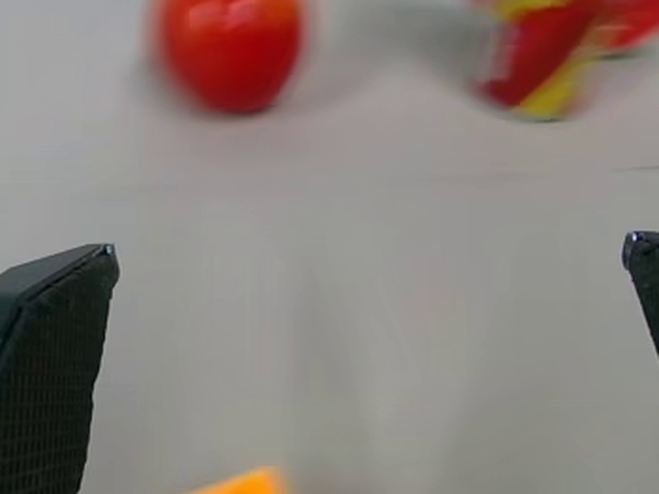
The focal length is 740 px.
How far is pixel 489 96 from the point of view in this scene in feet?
1.199

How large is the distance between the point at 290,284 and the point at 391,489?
3.40 inches

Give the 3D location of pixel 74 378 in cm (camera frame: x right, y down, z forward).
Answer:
(-2.9, 1.5, 8.5)

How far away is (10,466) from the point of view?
6.7 cm

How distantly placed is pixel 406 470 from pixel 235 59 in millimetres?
188

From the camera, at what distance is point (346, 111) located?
1.174ft

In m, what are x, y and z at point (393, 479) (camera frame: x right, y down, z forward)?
(0.017, 0.063, 0.202)

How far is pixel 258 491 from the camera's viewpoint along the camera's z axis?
0.504 feet

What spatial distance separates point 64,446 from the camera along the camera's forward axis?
8.0 centimetres

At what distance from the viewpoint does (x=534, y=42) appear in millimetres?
336

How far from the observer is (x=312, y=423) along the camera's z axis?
216mm

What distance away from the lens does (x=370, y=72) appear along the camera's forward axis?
1.263 ft

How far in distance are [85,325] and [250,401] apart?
0.135 meters

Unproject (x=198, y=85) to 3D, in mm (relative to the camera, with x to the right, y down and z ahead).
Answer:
(-58, -72, 326)

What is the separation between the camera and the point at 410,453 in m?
0.210
